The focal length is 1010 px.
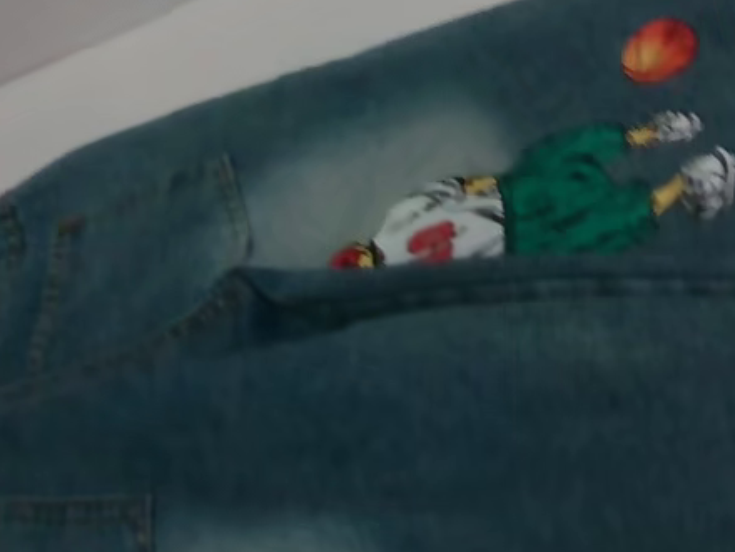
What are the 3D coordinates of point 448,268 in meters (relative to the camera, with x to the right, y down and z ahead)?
(0.024, -0.002, 0.299)

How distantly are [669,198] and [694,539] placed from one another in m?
0.092

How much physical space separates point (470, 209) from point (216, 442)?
0.108 meters

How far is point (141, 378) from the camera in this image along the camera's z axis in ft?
1.149

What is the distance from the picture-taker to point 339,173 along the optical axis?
14.19 inches

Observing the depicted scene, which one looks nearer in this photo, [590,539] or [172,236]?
[590,539]

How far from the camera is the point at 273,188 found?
1.238 ft

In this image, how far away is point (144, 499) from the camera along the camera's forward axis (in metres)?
0.328

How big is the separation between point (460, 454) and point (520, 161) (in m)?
0.096

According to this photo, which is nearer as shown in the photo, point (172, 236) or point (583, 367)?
point (583, 367)

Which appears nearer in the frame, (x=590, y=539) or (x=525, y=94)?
(x=590, y=539)

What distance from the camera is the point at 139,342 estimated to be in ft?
1.191

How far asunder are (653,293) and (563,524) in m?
0.063

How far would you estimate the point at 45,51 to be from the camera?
577 mm

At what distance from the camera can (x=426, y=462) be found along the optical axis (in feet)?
0.905

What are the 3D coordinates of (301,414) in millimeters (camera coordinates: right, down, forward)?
(-20, 41, 305)

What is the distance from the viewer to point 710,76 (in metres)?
0.287

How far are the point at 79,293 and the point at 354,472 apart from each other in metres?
0.173

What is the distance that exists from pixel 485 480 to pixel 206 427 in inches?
3.97

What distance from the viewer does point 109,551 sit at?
0.329 meters

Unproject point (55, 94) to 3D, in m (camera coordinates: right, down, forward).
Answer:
(-0.165, -0.096, 0.541)
